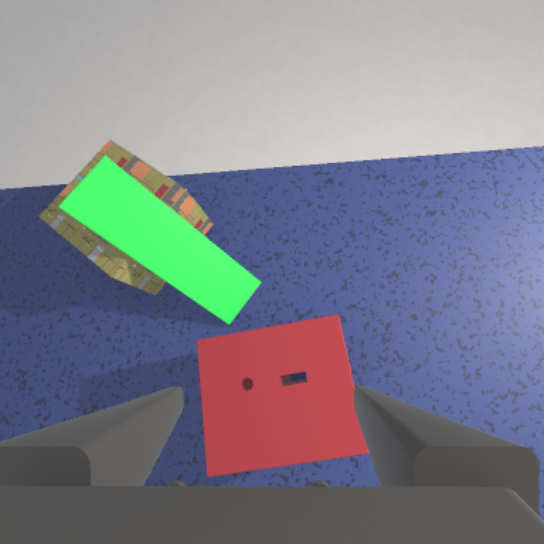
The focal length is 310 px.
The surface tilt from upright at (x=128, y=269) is 1°.
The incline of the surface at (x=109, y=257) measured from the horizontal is 0°.
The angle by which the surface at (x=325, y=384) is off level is 0°.
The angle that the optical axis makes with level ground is 71°.
